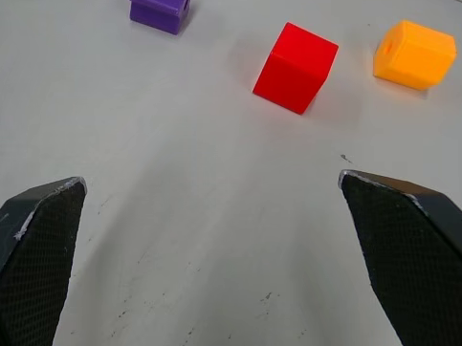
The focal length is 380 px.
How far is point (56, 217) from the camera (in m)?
0.082
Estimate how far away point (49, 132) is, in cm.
17.5
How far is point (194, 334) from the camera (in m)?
0.135
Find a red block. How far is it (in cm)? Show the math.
Pixel: (295, 67)
Edges: (279, 105), (313, 34)
Span in the image = sqrt((313 - 279)^2 + (105 - 34)^2) = 79 px
True span: about 4.0 cm
Distance = focal length * true span / span in the image = 380 * 4.0 / 79 = 19.2 cm
